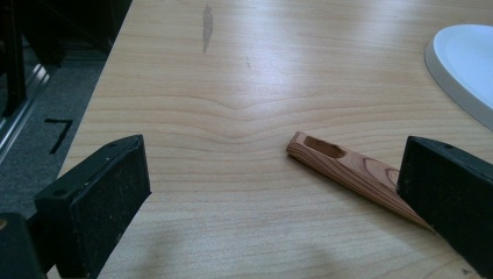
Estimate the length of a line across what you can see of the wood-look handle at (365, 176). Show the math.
True size: about 2.0 cm
Edge pixels: (357, 192), (374, 159)
Size in the image = sqrt((374 - 357)^2 + (192 - 159)^2) = 37 px
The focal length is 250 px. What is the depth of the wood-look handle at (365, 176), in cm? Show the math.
Depth = focal length * true size / size in the image = 250 * 2.0 / 37 = 13.5 cm
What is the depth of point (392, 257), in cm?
11.5
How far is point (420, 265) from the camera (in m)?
0.11
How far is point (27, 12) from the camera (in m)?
0.91
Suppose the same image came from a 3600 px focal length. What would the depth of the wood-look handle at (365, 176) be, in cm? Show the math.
Depth = focal length * true size / size in the image = 3600 * 2.0 / 37 = 194.6 cm
